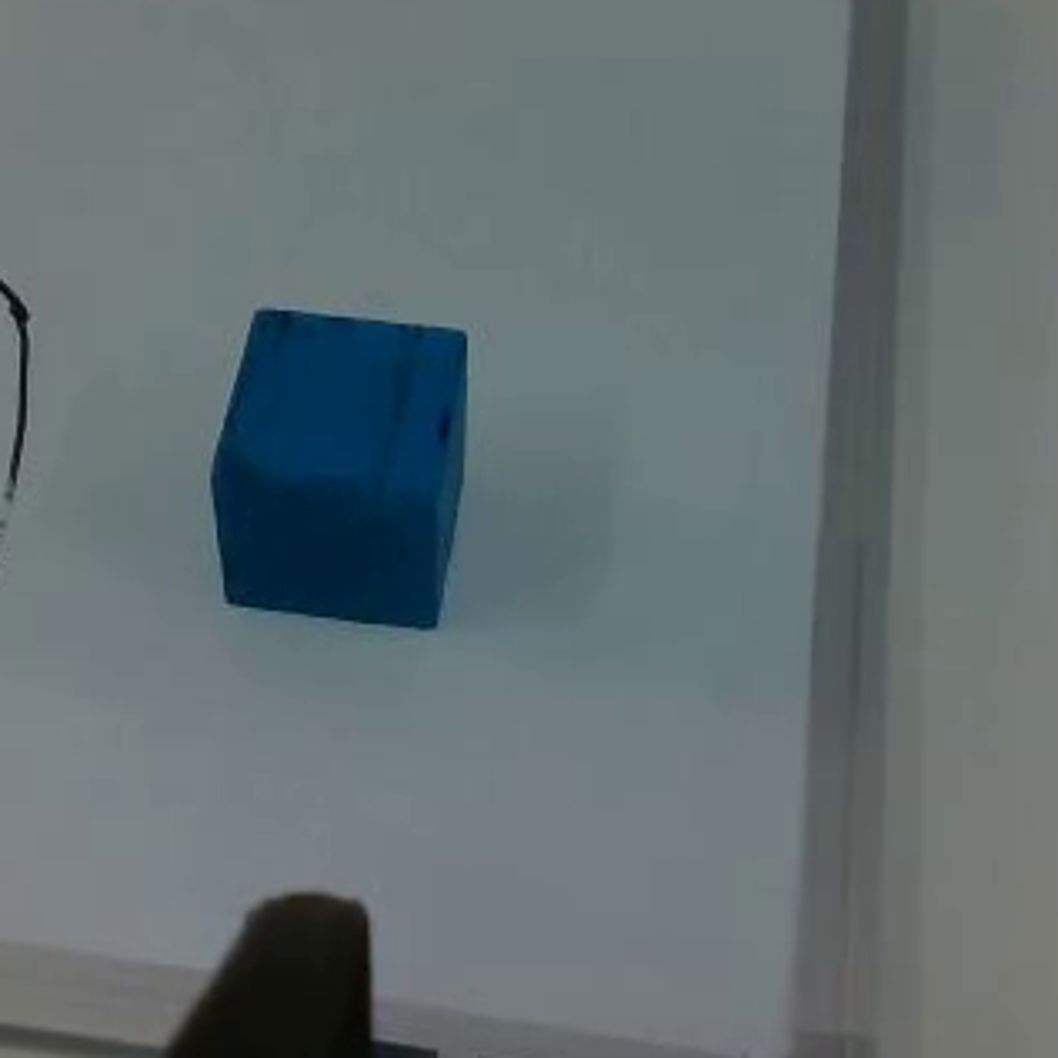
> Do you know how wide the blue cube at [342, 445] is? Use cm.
5.3
